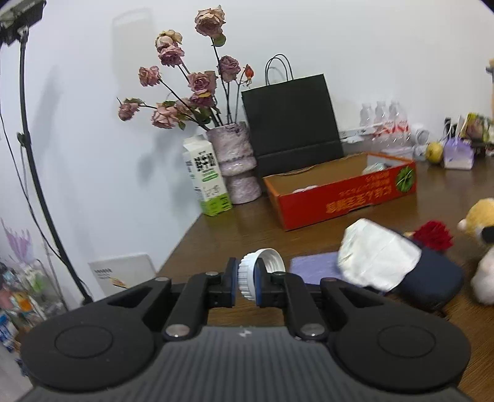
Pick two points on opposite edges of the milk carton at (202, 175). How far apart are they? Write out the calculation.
True span ~ 8.4 cm
Endpoints: (192, 179), (220, 170)
Span in the image = sqrt((220 - 192)**2 + (179 - 170)**2) = 29 px
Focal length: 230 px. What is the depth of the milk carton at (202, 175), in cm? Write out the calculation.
Distance from the camera = focal length * true span / span in the image = 230 * 8.4 / 29 = 66.6 cm
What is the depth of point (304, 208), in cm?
41.3
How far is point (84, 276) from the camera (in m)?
1.033
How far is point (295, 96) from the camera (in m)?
0.590
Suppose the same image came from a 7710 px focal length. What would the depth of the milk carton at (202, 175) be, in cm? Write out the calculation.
Distance from the camera = focal length * true span / span in the image = 7710 * 8.4 / 29 = 2233.2 cm
